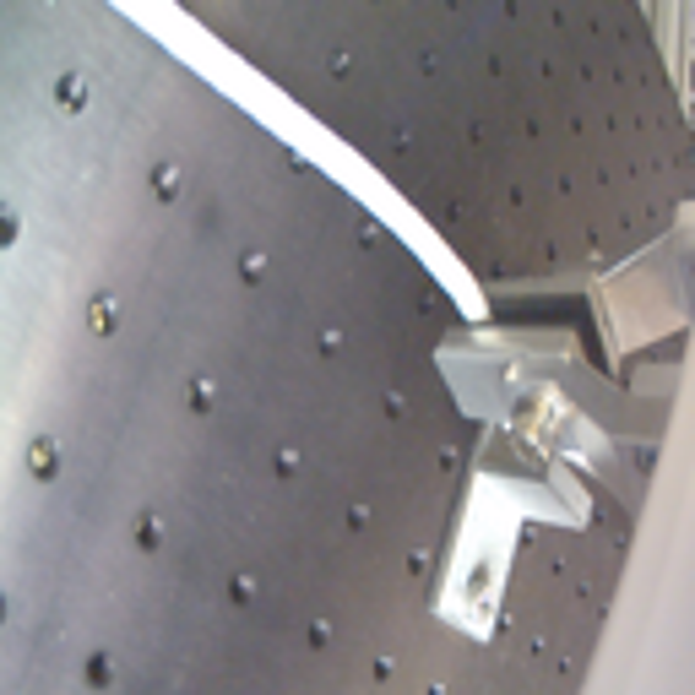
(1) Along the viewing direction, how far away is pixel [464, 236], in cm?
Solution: 16.4 centimetres
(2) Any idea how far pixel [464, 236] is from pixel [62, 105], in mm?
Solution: 112 millimetres
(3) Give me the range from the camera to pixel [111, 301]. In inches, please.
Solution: 4.1 inches
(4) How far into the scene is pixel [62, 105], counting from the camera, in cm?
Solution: 9.7 centimetres
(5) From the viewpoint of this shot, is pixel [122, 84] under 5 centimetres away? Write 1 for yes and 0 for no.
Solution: 0
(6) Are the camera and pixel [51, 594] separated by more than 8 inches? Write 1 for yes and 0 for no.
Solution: 0
